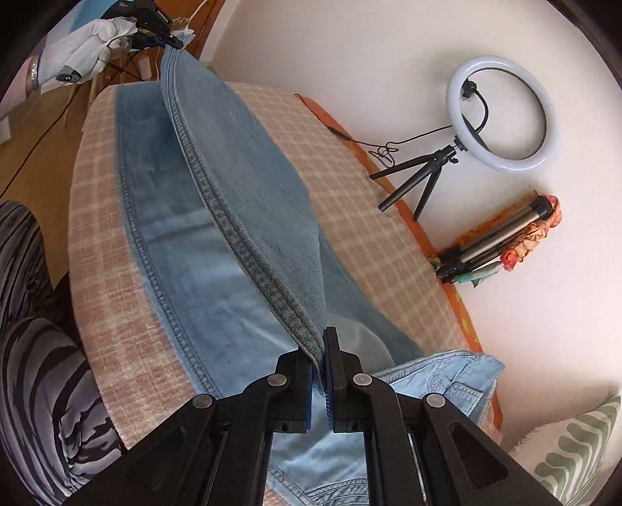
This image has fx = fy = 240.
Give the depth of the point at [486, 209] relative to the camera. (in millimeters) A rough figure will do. about 415mm
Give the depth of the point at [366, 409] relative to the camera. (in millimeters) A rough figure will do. about 66mm
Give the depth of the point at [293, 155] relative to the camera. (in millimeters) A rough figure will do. about 407mm
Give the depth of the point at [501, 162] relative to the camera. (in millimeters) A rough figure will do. about 327mm
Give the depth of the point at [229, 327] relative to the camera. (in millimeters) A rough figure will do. about 214mm
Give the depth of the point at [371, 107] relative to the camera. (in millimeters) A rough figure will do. about 546mm
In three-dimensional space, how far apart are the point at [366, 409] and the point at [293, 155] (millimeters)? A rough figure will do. about 428mm
